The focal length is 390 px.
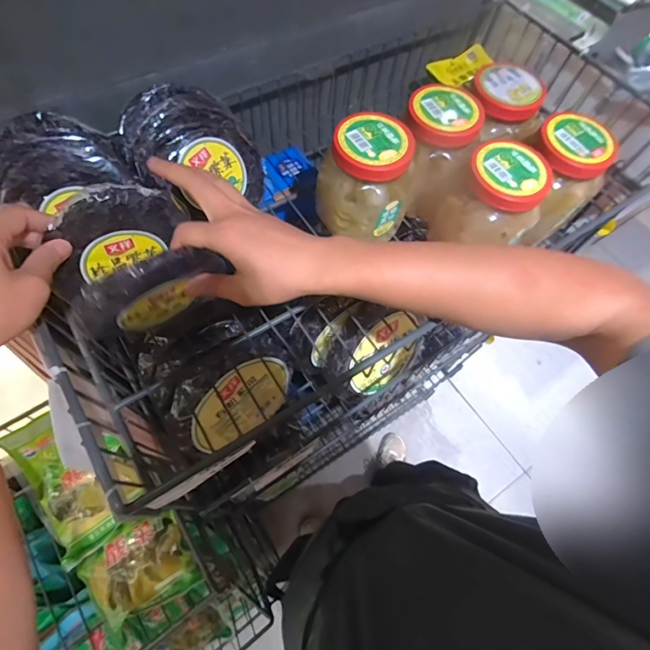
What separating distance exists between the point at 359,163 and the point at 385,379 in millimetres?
407

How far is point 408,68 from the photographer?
675mm

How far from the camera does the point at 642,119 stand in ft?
1.87

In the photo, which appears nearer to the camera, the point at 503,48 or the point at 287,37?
the point at 287,37

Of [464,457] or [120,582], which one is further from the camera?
[464,457]

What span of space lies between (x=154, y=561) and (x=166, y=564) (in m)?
0.02

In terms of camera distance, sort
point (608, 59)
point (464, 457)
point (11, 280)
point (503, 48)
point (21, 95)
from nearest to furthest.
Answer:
point (11, 280) < point (21, 95) < point (503, 48) < point (608, 59) < point (464, 457)

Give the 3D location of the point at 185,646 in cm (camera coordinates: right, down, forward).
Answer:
(-24.2, 55.9, 68.4)

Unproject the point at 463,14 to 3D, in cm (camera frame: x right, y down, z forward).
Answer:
(23.1, -51.6, 65.0)

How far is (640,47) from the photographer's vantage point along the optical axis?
3.732 ft

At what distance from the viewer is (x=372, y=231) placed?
1.536 feet

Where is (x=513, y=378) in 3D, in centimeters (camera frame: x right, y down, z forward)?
(78.8, 22.5, 164.5)

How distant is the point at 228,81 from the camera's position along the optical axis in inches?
20.76

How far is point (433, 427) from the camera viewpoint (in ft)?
5.23

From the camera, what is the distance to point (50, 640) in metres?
0.62

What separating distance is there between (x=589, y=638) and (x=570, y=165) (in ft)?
1.40

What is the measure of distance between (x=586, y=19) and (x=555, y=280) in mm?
1380

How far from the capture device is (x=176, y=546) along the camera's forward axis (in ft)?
1.76

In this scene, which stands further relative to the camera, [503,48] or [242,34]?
[503,48]

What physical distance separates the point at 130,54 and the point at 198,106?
0.11 meters

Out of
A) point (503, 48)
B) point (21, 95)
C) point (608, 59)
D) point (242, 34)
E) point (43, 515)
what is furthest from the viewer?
point (608, 59)

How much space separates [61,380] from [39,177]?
222 mm

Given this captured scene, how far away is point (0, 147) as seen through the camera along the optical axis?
40.3cm
